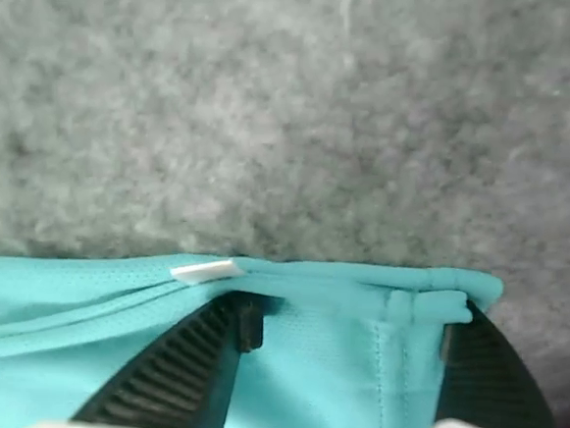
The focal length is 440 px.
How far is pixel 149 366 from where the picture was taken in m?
0.092

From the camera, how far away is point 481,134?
0.295ft

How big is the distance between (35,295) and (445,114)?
10.9 centimetres

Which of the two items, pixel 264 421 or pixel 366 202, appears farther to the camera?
pixel 264 421

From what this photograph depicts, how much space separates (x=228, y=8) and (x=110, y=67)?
0.026 metres

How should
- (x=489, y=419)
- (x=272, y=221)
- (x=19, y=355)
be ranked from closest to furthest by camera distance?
(x=489, y=419) < (x=272, y=221) < (x=19, y=355)

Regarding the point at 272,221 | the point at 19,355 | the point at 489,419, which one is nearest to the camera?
the point at 489,419

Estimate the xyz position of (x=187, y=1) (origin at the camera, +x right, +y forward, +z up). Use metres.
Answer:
(-0.018, 0.083, 0.039)

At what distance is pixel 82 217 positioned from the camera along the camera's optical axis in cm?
10.2

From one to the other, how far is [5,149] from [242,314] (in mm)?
65

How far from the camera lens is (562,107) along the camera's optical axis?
0.087 meters

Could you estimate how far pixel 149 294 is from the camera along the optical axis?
11.6 centimetres

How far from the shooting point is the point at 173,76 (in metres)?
0.088

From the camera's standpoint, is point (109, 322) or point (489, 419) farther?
point (109, 322)

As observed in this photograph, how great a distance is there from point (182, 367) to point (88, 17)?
7.1 centimetres

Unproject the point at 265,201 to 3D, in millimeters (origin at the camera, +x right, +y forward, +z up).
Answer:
(-4, 99, 3)

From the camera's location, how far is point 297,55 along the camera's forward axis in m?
0.085

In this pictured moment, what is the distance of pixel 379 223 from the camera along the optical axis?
0.329 feet

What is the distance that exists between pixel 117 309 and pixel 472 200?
0.304ft

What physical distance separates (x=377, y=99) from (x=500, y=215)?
0.129 ft

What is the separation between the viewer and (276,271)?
108 mm

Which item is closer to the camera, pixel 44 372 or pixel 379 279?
pixel 379 279

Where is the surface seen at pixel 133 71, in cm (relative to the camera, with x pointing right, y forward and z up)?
(-3.0, 8.8, 2.8)
